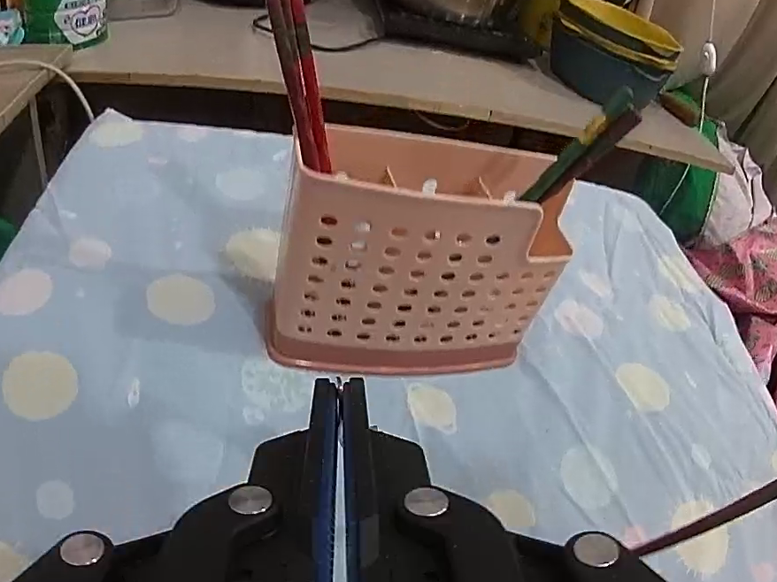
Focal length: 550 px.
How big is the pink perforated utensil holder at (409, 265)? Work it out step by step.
Actual span ≈ 15.8 cm
Edges: (408, 373), (439, 138)
Span in the image = √((439 − 408)² + (373 − 138)²) = 237 px
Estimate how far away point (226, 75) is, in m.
0.65
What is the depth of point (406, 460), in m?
0.09
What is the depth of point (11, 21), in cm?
63.1
